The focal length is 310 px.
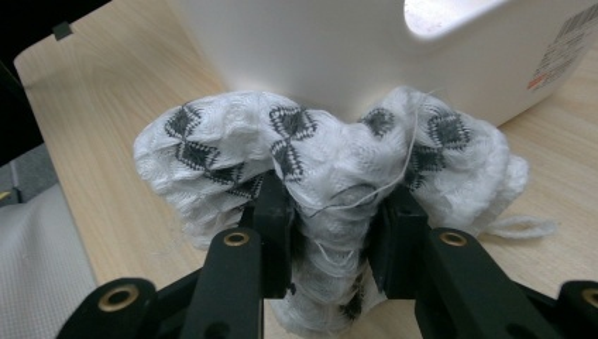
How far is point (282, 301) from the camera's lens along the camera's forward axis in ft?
0.304

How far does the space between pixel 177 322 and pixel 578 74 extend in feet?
0.739

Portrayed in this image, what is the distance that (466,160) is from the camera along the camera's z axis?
0.083 m

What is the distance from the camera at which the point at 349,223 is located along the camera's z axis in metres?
0.077

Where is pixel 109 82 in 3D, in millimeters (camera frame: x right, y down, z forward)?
(-176, -80, 283)

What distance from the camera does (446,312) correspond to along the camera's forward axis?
0.208ft

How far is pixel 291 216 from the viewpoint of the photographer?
7.7cm

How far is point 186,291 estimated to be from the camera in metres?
0.065

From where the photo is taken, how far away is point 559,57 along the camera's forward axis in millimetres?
117

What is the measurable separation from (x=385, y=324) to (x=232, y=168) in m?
0.088

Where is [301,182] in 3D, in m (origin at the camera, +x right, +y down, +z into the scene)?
(0.001, 0.003, 0.074)

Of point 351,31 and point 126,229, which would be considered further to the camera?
point 126,229

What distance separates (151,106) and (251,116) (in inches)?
7.83

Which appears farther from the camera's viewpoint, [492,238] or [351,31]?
[492,238]

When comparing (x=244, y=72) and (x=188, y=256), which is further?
(x=188, y=256)

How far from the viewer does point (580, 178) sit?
137mm

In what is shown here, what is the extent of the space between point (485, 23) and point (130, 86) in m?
0.276

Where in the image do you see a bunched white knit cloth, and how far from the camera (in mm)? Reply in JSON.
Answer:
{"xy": [318, 154], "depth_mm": 74}
